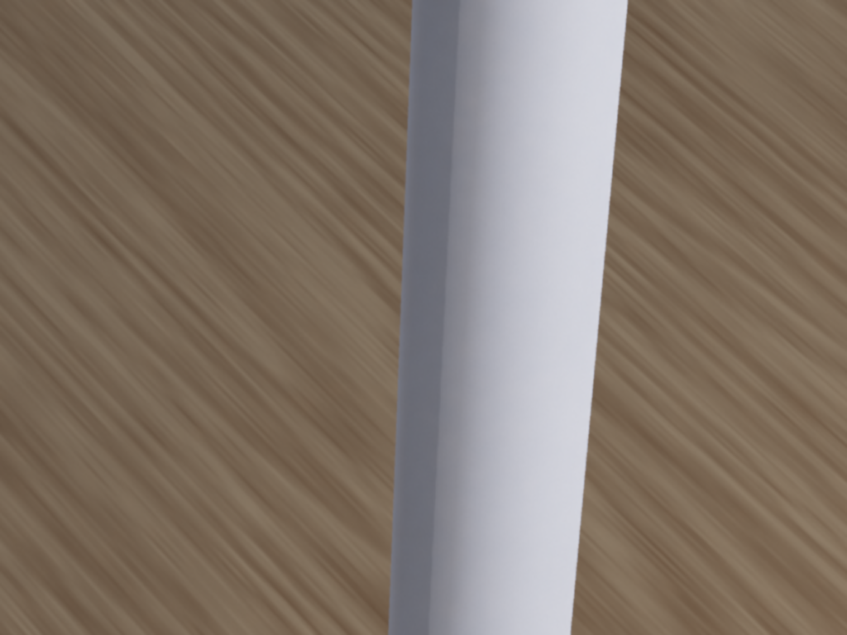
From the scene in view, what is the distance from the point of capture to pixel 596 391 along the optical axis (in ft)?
4.621

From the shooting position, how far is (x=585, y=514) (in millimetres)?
1369

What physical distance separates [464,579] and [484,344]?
7.8 centimetres

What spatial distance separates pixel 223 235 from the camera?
146.1 centimetres

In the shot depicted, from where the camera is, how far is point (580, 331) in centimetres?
80.6

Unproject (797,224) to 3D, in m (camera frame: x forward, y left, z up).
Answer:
(1.468, -0.153, 0.038)

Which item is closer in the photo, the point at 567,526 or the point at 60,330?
the point at 567,526

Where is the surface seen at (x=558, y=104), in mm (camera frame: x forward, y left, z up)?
(751, -28, 45)

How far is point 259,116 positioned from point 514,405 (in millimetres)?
708

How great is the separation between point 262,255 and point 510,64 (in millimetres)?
718

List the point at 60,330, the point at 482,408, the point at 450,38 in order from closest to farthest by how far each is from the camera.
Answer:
the point at 450,38 → the point at 482,408 → the point at 60,330

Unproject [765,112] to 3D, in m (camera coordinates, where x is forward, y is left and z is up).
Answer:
(1.510, -0.144, 0.087)

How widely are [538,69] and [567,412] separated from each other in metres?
0.107

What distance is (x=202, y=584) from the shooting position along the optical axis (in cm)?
134.5

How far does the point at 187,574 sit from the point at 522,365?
56.3 centimetres

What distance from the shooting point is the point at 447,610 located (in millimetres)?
861

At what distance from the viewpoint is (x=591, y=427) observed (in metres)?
1.397

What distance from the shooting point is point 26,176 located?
1.481m

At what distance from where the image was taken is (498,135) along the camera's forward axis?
2.477ft

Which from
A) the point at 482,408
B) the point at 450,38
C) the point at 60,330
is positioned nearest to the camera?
the point at 450,38

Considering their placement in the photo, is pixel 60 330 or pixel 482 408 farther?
pixel 60 330

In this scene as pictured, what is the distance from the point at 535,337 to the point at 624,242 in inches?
26.25

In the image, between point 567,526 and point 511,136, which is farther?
point 567,526
